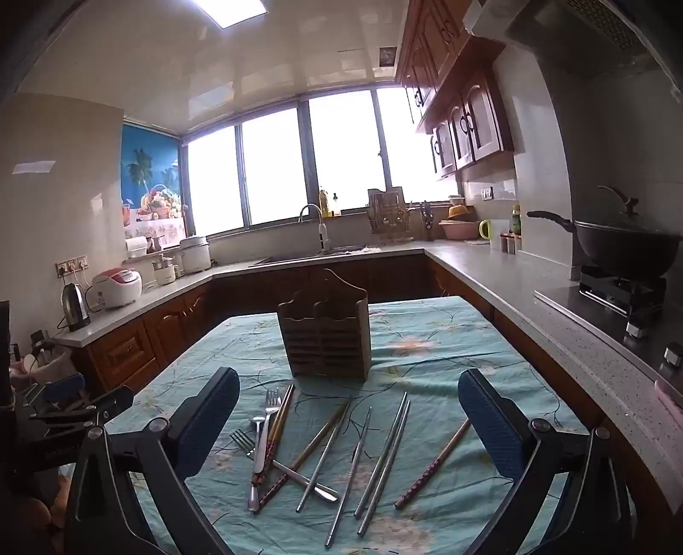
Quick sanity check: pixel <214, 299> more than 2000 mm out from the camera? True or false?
false
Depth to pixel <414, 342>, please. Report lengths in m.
0.537 m
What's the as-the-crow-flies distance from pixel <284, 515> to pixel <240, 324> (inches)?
25.5 in
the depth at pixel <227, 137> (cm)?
204.3 cm
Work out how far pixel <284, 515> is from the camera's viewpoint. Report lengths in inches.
7.6 in
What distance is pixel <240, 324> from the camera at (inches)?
30.3 in
